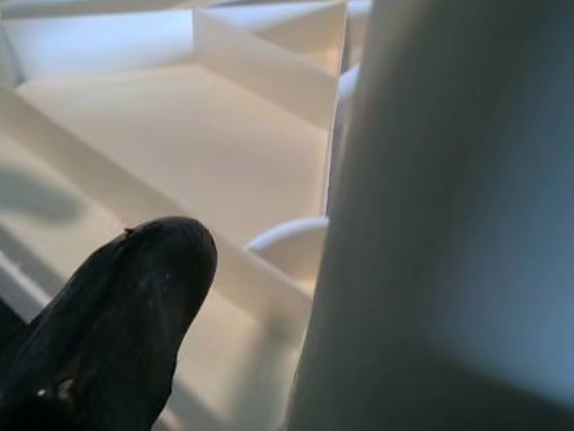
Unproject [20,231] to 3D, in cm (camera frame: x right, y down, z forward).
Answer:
(-9.2, 0.5, 19.1)

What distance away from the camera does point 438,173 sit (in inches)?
1.77

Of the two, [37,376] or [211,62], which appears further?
[211,62]

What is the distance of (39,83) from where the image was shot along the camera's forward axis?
0.26 meters

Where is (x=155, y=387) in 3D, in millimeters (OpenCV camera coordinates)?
(-17, 23, 73)

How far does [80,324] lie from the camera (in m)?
0.07

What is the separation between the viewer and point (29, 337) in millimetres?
66

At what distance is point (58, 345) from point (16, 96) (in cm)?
18.2

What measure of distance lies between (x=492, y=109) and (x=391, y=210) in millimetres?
13

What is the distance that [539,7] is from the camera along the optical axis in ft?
0.12

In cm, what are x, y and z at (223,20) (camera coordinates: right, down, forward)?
(-3.4, -10.5, 28.1)

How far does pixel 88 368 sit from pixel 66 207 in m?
0.15

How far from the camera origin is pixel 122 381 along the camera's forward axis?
6.7 cm

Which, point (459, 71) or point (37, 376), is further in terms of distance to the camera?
point (37, 376)

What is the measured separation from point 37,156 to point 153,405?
0.575 feet

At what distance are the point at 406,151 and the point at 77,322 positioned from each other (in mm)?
45

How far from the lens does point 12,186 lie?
20.6 cm

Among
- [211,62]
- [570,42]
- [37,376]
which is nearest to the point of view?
[570,42]

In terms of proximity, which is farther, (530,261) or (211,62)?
(211,62)

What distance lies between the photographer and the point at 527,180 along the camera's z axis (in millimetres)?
43

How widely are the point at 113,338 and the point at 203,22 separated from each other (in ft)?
0.82

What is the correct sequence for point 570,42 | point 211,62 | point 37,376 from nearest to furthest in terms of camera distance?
point 570,42, point 37,376, point 211,62

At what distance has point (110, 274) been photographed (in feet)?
0.24
